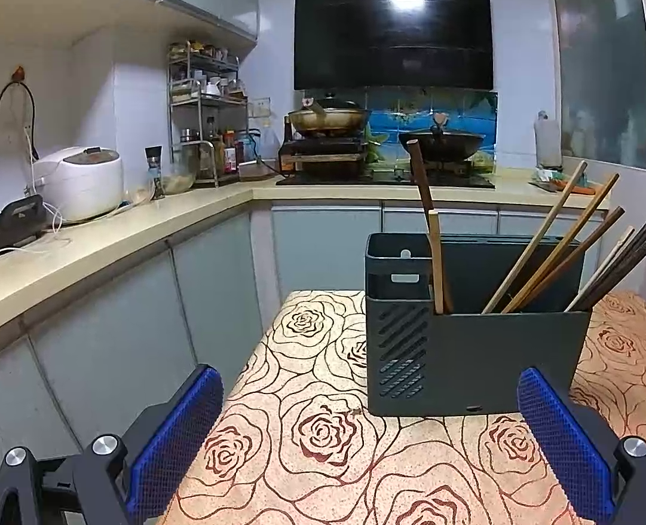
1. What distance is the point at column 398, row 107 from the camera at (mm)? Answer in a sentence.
The estimated depth of the point at column 398, row 107 from the camera is 1505 millimetres.
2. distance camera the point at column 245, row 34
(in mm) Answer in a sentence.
Measured from the camera, the point at column 245, row 34 is 1429 millimetres away.
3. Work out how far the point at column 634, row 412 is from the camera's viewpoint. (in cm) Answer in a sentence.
Along the camera's viewing axis, the point at column 634, row 412 is 25.9 centimetres out.
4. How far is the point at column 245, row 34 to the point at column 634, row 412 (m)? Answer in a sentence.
As the crow flies, the point at column 245, row 34 to the point at column 634, row 412 is 1.810 metres.
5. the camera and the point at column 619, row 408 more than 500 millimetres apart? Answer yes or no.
No
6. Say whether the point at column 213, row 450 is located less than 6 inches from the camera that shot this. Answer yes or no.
No
